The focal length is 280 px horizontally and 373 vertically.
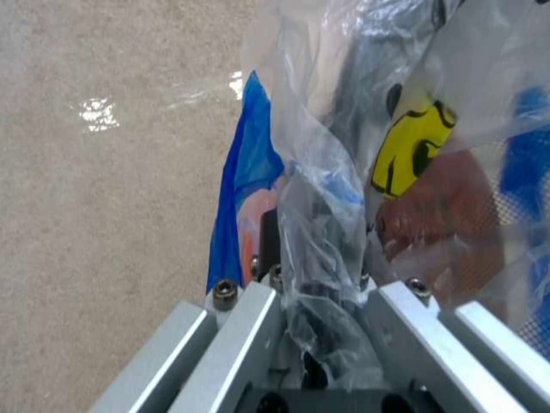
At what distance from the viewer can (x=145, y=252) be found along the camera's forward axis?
1.313 ft

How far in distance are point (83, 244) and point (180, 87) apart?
236mm

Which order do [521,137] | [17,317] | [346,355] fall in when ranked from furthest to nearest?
[17,317] > [521,137] > [346,355]

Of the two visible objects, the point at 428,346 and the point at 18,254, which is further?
the point at 18,254

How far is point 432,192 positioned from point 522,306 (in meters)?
0.077

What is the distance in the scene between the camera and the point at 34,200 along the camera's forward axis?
379 millimetres

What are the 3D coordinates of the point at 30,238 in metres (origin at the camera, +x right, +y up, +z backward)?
(-0.325, -0.032, -0.369)

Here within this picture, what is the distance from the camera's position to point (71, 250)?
37.8 centimetres

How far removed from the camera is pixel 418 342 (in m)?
0.070

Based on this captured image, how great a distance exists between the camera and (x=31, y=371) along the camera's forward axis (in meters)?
0.340

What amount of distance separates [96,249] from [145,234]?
0.065 meters

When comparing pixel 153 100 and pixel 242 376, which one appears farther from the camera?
pixel 153 100

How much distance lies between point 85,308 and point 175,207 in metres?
0.153

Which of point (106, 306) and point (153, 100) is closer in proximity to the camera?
point (106, 306)

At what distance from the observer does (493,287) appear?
0.191 metres

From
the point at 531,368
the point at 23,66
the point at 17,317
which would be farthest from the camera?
the point at 23,66

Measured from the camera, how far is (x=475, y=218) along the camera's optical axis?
196 mm

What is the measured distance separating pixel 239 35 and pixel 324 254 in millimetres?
513

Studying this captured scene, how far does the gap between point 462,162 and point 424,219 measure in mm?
38

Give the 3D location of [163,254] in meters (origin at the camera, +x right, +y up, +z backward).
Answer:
(-0.161, -0.052, -0.407)

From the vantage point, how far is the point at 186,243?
0.418 metres

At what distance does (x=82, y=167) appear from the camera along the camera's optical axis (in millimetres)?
403

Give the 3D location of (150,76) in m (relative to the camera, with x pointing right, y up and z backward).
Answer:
(-0.207, 0.162, -0.464)
